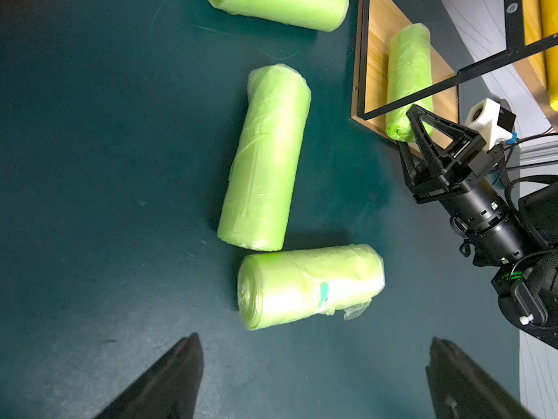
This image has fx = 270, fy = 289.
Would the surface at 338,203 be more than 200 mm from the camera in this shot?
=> Yes
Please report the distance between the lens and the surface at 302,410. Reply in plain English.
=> The depth of the surface at 302,410 is 255 mm.
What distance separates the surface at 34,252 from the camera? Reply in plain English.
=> In camera coordinates, the surface at 34,252 has a depth of 173 mm.
